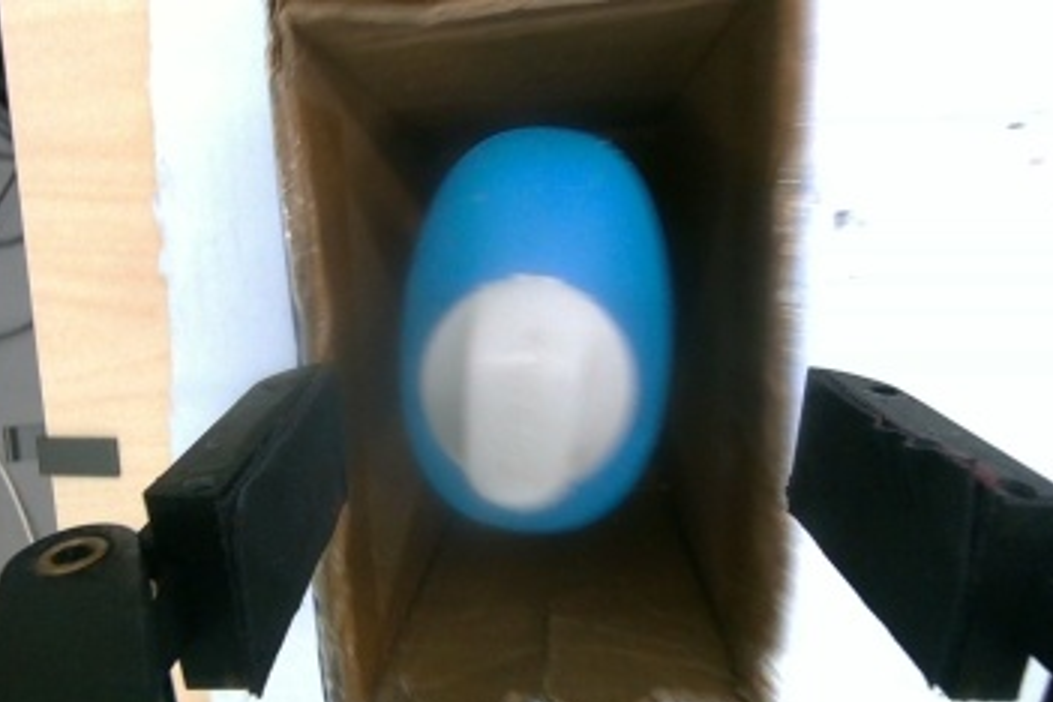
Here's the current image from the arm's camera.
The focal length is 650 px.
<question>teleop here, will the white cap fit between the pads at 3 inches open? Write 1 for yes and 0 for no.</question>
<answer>1</answer>
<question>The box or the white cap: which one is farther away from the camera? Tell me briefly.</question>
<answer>Probably the box.</answer>
